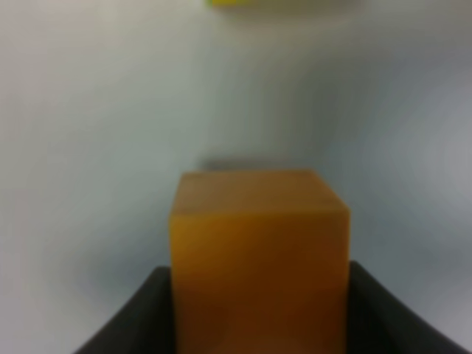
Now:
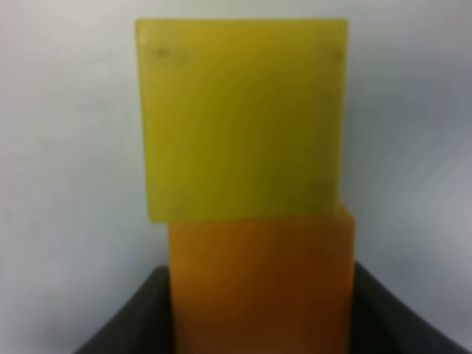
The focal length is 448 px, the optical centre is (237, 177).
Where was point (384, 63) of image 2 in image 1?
out of view
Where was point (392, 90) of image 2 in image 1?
out of view
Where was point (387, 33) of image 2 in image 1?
out of view
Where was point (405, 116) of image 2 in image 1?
out of view
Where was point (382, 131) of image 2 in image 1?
out of view
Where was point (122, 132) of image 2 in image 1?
out of view
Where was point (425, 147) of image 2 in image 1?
out of view
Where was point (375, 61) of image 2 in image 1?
out of view
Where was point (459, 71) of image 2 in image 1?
out of view
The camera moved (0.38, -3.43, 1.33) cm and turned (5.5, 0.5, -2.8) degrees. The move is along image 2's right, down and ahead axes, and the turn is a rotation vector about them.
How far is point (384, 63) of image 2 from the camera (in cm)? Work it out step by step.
Match in image 1: out of view, so can't triangulate
Estimated depth ≈ 12.2 cm
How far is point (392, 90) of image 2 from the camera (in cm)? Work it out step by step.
Match in image 1: out of view, so can't triangulate
Estimated depth ≈ 12.4 cm
